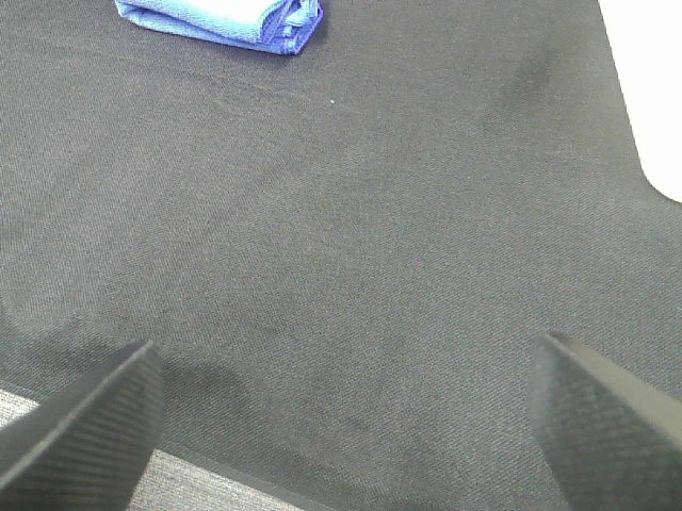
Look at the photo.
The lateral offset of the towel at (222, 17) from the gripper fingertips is 9 cm to the left.
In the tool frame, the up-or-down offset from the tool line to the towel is 8 cm up.
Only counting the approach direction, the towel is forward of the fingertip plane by 40 cm.
